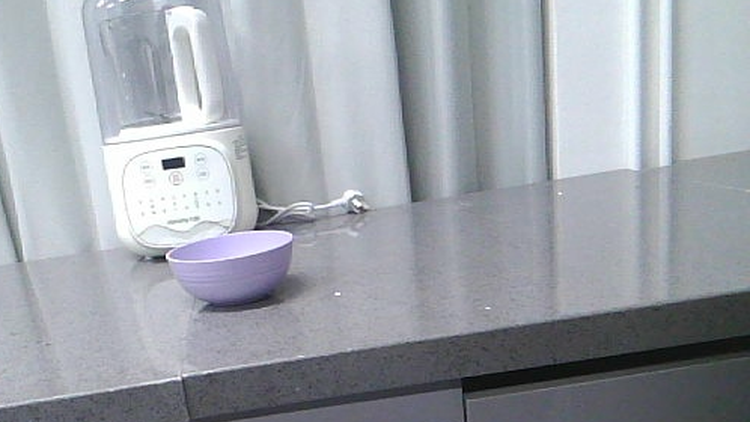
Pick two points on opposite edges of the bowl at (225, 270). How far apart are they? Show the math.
Real size ≈ 11.5 cm
Opposite edges: (179, 280), (291, 257)
Size in the image = √((291 − 179)² + (280 − 257)²) = 114 px
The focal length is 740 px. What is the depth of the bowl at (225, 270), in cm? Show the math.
Distance from the camera = focal length × real size / size in the image = 740 × 11.5 / 114 = 74.6 cm
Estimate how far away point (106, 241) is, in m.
1.206
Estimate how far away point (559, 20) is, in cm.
113.6
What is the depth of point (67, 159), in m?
1.179
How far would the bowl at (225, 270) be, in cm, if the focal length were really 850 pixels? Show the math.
Distance from the camera = focal length × real size / size in the image = 850 × 11.5 / 114 = 85.7 cm
